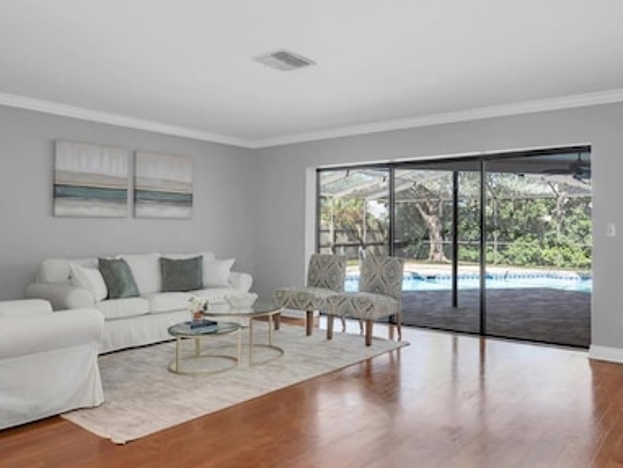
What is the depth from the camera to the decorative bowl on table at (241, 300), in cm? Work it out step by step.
Edge pixels: (228, 300), (258, 299)
Physical size across the line of sight ≈ 29.1 cm
Apparent size = √((258 - 228)² + (300 - 299)²) = 30 px
Focal length ≈ 510 px
Depth = focal length × physical size / apparent size = 510 × 29.1 / 30 = 494.7 cm
